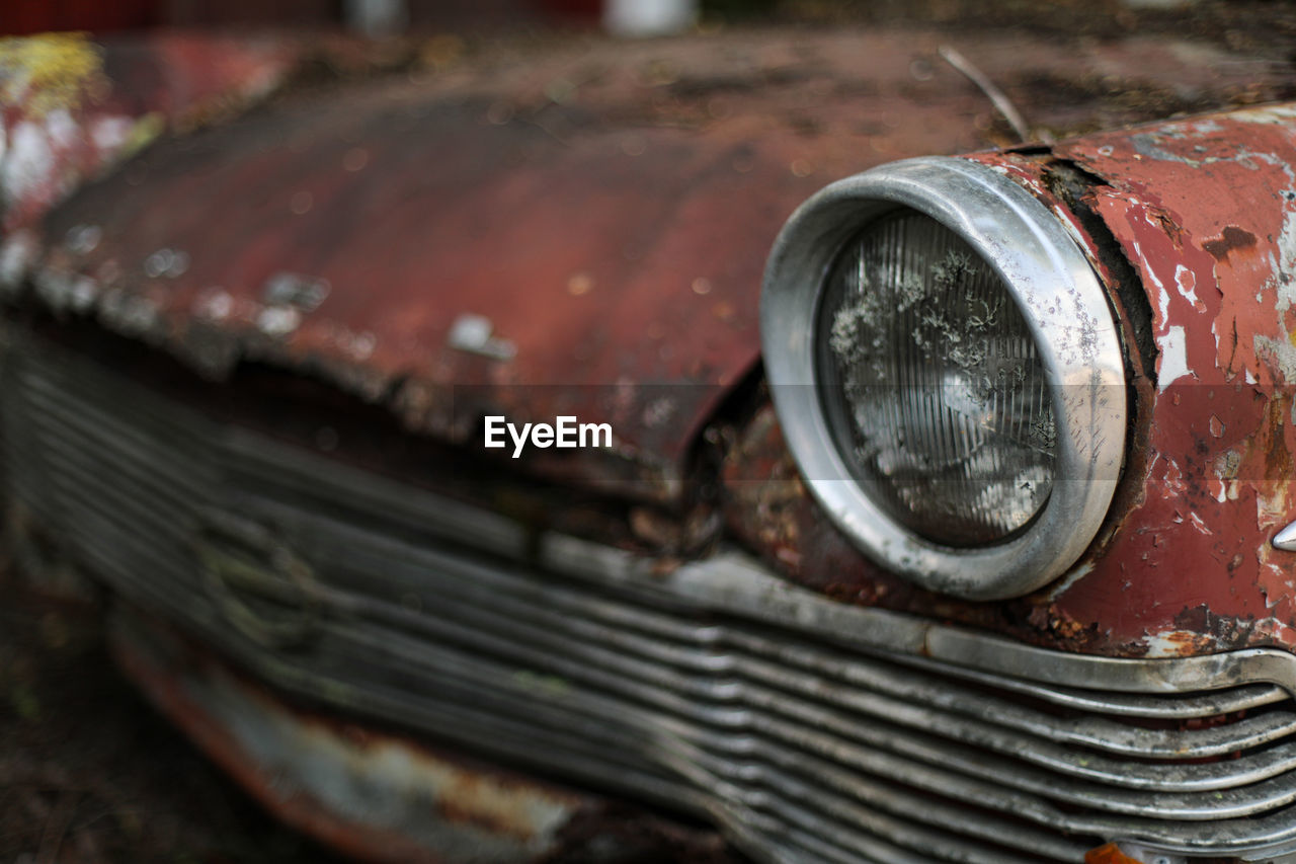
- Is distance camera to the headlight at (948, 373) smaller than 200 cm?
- yes
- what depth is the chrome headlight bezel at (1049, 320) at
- 75.8 cm
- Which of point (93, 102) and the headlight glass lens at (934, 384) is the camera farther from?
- point (93, 102)
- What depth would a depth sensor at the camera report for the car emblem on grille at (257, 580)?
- 118.3 cm
